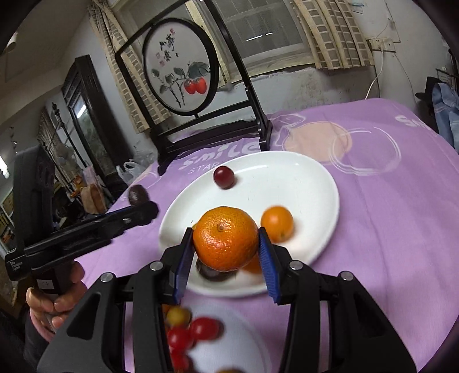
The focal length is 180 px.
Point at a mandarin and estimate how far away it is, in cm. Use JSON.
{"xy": [225, 235], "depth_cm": 10.3}
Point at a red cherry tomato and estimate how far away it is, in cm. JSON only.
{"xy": [204, 328], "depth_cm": 12.7}
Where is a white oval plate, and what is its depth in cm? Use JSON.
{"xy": [292, 180], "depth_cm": 26.6}
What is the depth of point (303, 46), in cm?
68.0
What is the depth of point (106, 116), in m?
1.206
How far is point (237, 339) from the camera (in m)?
0.124
